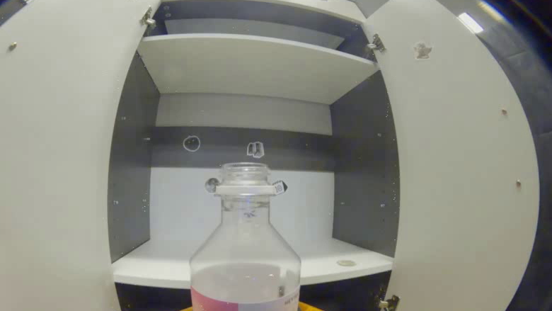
Input: Depth ordering question: the spot at 156,49 in front of the spot at 367,164 relative to the camera?
A: Yes
B: No
Output: A
Input: camera to the spot at 136,178 distance pls
A: 3.8 inches
B: 7.7 inches
C: 15.7 inches
D: 1.9 inches
Output: C
Input: Guess how far the spot at 395,268 is from the lens.
A: 12.4 inches
B: 8.5 inches
C: 18.2 inches
Output: A
Input: Calculate the distance from the spot at 321,233 to the spot at 367,164.
A: 47.7 inches
B: 4.8 inches
C: 10.4 inches
D: 22.2 inches
Output: C
Input: If I'm looking through this camera, how far away is the spot at 126,297?
A: 9.4 inches
B: 5.1 inches
C: 17.3 inches
D: 2.7 inches
Output: A
Input: Looking at this photo, what's the depth of the spot at 321,233?
A: 3.6 inches
B: 23.8 inches
C: 12.7 inches
D: 6.8 inches
Output: B
Input: Is the gap between the camera and the spot at 127,106 smaller than 20 inches?
A: No
B: Yes
Output: B
